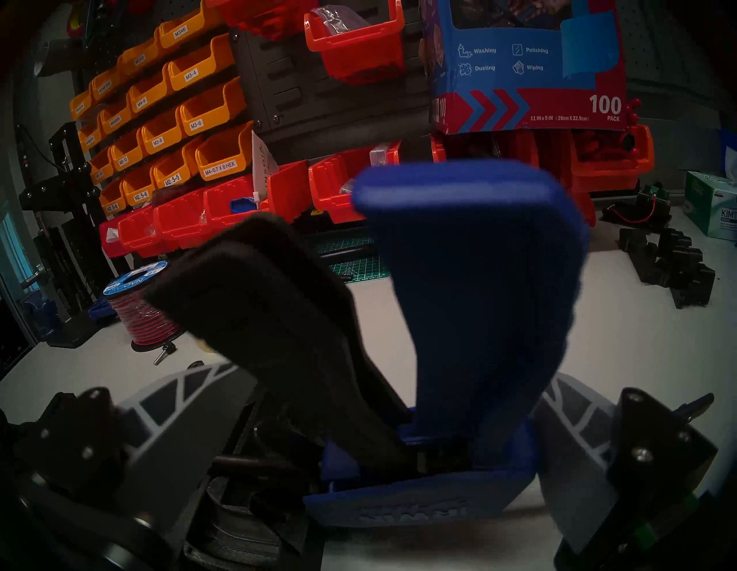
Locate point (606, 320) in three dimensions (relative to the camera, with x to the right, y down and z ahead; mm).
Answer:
(212, 33, 215)

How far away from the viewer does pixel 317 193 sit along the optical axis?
0.32m

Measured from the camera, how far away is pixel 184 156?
1.401ft

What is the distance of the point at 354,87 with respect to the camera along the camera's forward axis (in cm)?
41.1

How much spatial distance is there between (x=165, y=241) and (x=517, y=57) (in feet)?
1.64

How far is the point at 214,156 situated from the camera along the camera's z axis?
455 mm

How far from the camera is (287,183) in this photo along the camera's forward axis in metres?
0.37

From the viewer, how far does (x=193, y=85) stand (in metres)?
0.41

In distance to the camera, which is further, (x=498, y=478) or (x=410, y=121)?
(x=410, y=121)

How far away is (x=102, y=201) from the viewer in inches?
19.86

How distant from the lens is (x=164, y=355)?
0.31 meters

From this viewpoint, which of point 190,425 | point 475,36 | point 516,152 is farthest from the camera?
point 516,152

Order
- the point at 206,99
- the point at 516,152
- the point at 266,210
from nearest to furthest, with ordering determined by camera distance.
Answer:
1. the point at 516,152
2. the point at 266,210
3. the point at 206,99

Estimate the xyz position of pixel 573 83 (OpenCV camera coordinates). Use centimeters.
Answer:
(18.8, -17.8, 20.2)

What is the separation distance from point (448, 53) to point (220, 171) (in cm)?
37.4

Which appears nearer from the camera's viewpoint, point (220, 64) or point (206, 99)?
point (220, 64)

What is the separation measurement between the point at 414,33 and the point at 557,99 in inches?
10.26

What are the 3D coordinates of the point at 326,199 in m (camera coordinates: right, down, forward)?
(-0.042, -0.096, 0.317)

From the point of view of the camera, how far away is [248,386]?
0.291 ft

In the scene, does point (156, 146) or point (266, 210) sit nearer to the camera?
point (266, 210)

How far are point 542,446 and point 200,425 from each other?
9.2 cm

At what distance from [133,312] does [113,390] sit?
9.6 cm

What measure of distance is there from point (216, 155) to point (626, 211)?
666 millimetres
